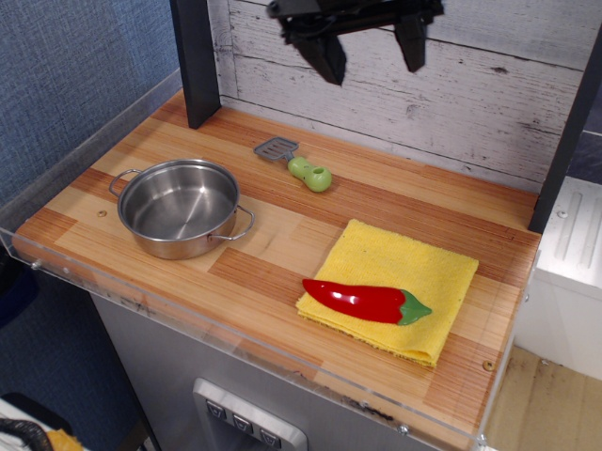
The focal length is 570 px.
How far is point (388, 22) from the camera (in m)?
0.339
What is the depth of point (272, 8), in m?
0.350
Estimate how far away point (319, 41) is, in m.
0.355
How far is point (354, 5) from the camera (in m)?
0.322
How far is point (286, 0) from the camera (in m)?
0.348
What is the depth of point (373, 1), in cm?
31.9
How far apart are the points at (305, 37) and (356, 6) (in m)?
0.041
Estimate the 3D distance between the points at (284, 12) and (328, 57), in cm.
4.3
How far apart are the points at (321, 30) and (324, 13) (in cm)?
2.3
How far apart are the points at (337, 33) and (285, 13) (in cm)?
3.5
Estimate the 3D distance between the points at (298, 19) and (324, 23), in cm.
1.7
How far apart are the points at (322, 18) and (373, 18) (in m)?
0.035
